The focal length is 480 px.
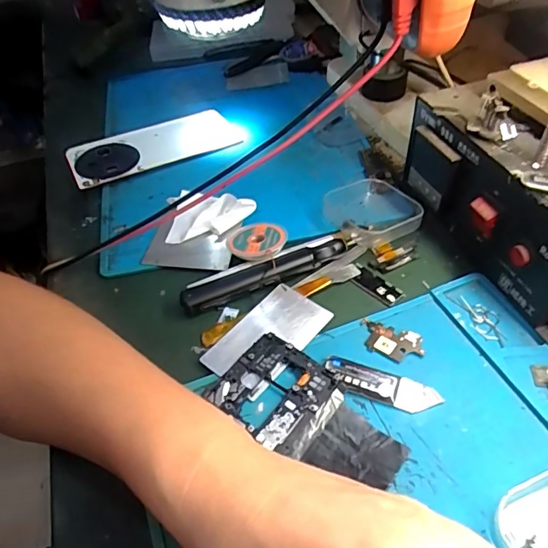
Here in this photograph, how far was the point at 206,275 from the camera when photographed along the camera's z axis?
34.5 cm

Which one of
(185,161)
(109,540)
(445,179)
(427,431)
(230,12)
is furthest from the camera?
(185,161)

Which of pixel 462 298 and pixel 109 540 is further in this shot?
pixel 462 298

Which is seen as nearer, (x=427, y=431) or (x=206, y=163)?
(x=427, y=431)

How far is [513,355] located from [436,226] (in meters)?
0.111

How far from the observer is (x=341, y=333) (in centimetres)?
30.4

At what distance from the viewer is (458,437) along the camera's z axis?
25.4 cm

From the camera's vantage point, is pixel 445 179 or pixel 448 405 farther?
pixel 445 179

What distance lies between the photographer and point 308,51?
0.565 metres

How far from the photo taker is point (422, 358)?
0.286 metres

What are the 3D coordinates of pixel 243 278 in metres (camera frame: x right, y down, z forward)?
(-0.021, 0.003, 0.327)

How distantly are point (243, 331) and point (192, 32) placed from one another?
0.815 feet

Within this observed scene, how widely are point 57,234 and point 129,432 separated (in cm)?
23.1

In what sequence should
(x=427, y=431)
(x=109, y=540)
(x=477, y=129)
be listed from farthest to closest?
(x=477, y=129), (x=427, y=431), (x=109, y=540)

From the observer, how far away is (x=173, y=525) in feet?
0.608

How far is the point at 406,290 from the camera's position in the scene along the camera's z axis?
1.070 feet

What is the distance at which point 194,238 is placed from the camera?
37.1 centimetres

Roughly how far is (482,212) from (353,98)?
0.803 ft

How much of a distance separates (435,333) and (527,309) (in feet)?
0.184

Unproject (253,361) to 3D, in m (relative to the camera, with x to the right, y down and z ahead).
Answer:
(-0.012, 0.052, 0.286)

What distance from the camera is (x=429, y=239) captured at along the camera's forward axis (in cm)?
35.9

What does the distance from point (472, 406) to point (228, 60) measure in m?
0.486

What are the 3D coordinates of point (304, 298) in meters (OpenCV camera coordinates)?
(0.020, 0.017, 0.322)
